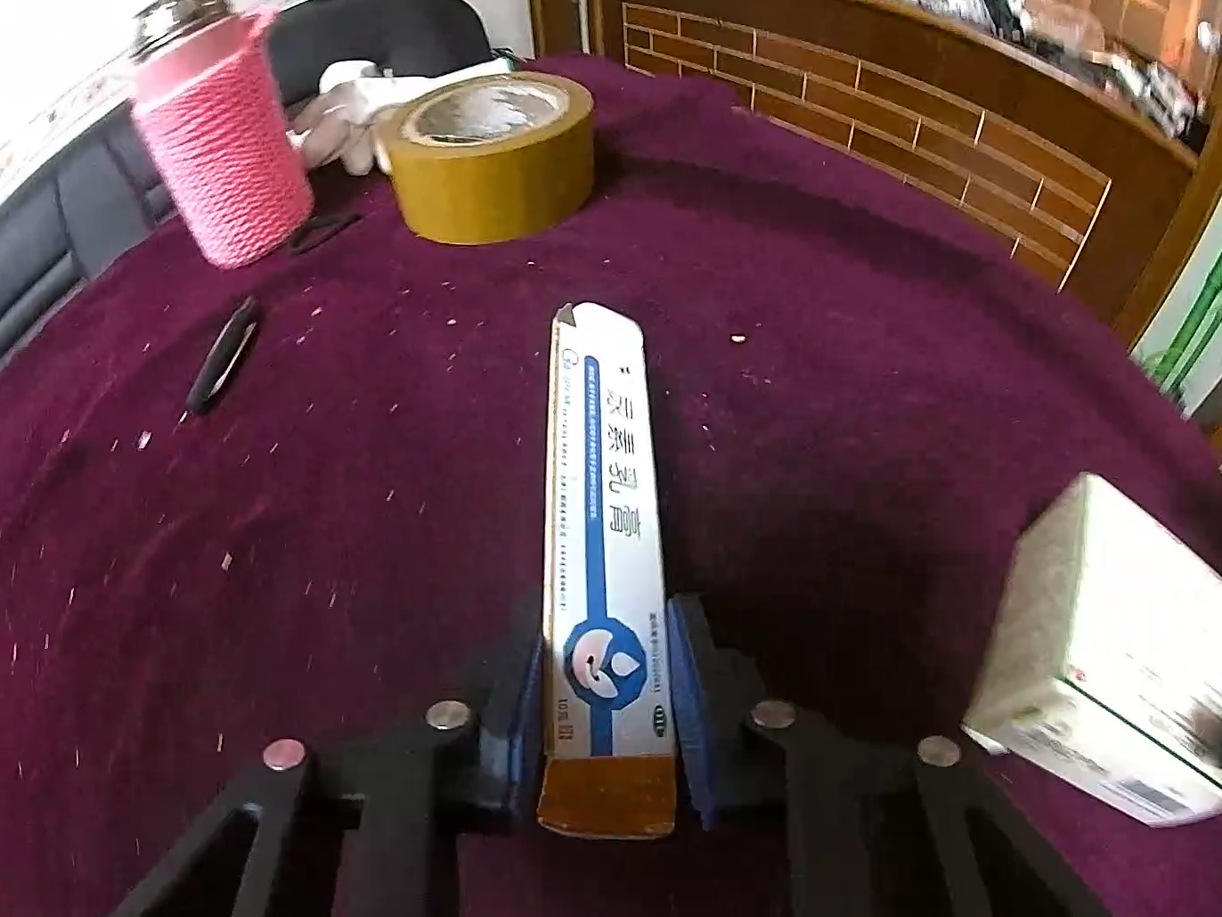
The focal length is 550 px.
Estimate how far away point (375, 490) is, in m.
0.168
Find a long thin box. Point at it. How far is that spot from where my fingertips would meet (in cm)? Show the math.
Where the fingertips would meet: at (610, 610), depth: about 13.1 cm
Long thin box: at (605, 528), depth: about 12.6 cm
Ahead = object depth - fingertip depth = 12.6 - 13.1 = -0.5 cm
Right of the fingertips: about -0.1 cm
Down from the fingertips: about -2.1 cm
Straight-line distance = sqrt(ahead^2 + right^2 + down^2) = sqrt((-0.5)^2 + (-0.1)^2 + (-2.1)^2) = 2.2 cm
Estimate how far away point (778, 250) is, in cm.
23.0
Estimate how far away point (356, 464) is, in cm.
17.4
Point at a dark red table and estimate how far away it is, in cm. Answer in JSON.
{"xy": [836, 403], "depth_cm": 18.1}
